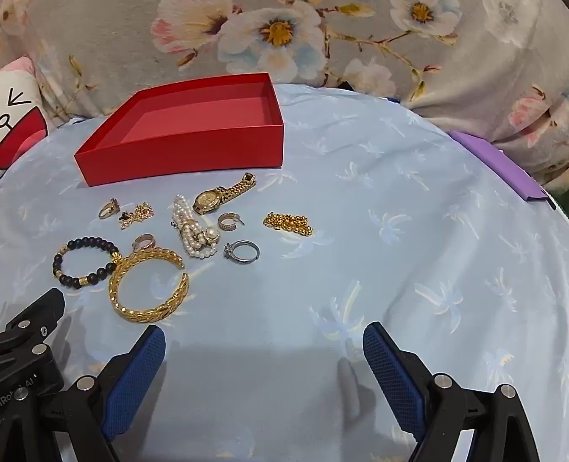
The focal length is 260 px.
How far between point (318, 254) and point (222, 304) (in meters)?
0.08

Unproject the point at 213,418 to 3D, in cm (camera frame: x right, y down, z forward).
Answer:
(-3.3, 8.9, 9.8)

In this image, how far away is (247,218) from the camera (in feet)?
0.70

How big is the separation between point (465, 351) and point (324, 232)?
139 mm

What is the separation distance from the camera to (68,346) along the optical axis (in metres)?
0.11

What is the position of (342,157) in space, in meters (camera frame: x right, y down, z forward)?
(0.074, -0.094, 0.316)

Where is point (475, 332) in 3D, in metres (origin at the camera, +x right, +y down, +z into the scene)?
(0.136, 0.066, 0.138)

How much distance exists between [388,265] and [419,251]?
0.126ft

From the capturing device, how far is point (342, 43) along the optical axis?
44.2cm

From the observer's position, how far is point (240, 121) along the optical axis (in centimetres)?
36.3

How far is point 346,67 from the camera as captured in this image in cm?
49.1

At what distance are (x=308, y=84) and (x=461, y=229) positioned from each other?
0.47 m

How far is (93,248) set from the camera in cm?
17.9

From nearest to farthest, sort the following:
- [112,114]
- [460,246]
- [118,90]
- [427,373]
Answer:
[427,373]
[460,246]
[112,114]
[118,90]

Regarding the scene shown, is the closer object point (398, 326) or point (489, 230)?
point (398, 326)

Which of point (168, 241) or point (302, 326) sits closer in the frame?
point (302, 326)

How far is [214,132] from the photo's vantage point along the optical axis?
24.0cm

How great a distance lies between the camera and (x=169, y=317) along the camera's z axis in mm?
139

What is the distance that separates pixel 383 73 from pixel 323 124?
26.8 cm

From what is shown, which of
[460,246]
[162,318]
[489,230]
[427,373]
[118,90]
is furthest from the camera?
[118,90]

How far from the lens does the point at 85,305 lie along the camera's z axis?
13.7 centimetres

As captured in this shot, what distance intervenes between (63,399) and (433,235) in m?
0.27

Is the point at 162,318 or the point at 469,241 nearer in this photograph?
the point at 162,318
